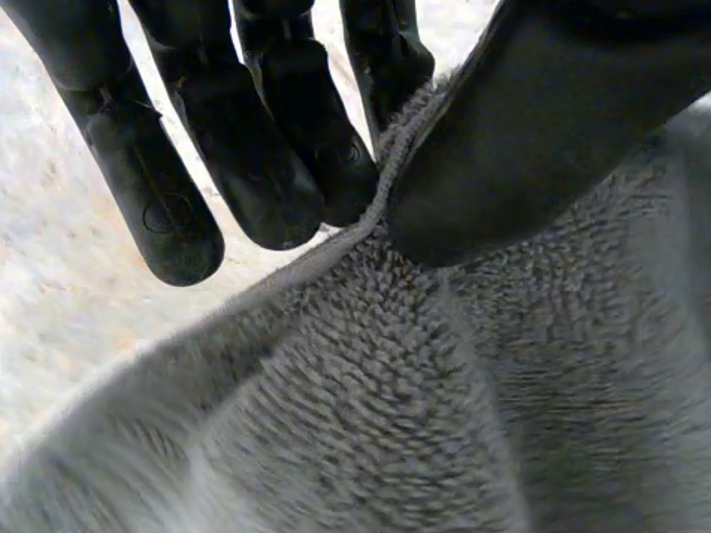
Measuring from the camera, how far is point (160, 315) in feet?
1.908

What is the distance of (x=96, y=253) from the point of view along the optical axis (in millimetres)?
604

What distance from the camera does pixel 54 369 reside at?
567mm

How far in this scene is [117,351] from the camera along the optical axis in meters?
0.572

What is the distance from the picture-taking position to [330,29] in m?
0.694

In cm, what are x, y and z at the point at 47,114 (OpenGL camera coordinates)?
(-35.1, 17.4, -66.6)

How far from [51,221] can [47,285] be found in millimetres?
71

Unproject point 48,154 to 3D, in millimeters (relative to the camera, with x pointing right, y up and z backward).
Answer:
(-338, 124, -645)

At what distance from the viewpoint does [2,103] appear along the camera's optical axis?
0.674 m

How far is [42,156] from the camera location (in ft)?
2.114

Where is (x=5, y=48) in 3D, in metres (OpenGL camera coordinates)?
(-0.424, 0.264, -0.706)

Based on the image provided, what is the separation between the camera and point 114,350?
0.572m

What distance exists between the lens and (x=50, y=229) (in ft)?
2.015
